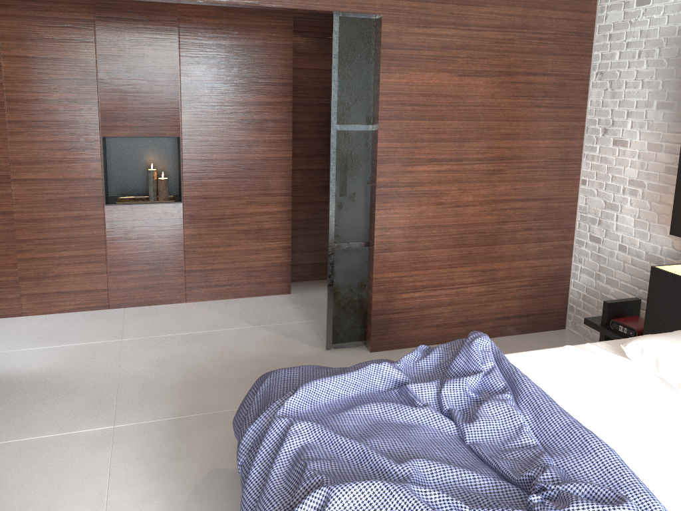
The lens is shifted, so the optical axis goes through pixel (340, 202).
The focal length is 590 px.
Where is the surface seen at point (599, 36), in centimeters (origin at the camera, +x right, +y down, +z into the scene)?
(170, -109, 385)

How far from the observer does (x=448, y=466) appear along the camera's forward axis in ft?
5.66

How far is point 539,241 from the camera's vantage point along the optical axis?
13.3ft

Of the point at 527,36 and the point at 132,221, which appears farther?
the point at 132,221

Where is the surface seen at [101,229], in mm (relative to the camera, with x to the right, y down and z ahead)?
(-1758, 192, 4320)

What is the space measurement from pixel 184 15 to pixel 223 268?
1.92m

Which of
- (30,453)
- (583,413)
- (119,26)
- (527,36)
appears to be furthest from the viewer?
(119,26)

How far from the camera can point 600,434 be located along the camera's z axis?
2.14m

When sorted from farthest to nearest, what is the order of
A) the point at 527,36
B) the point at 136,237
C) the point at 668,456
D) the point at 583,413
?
the point at 136,237, the point at 527,36, the point at 583,413, the point at 668,456

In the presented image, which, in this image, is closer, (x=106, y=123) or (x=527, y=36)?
(x=527, y=36)

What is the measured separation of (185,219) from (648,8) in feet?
11.2

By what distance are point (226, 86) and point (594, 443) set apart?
3479mm

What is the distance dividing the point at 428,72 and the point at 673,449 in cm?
233

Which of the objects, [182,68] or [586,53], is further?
[182,68]

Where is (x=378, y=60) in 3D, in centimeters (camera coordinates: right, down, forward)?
(23, -85, 349)

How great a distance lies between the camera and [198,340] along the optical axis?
155 inches

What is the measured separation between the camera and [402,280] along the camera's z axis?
3.77 metres

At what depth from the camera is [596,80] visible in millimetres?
3887

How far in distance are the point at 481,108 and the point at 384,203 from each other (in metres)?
0.87

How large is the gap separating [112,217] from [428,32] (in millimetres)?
2610

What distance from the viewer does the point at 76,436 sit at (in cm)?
281

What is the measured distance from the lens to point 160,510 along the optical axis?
91.6 inches

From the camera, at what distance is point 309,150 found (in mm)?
5004
